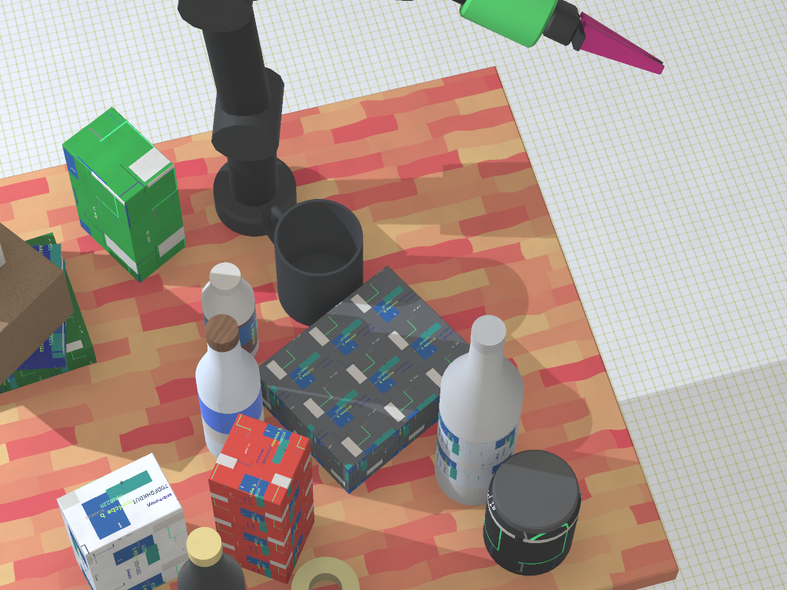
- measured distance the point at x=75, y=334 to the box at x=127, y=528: 0.3 meters.
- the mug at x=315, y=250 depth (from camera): 2.2 meters.
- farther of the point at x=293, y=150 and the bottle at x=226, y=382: The point at x=293, y=150.
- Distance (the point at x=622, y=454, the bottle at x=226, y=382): 0.4 meters.
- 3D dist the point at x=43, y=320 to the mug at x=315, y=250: 0.3 meters.
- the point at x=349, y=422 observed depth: 2.1 meters.
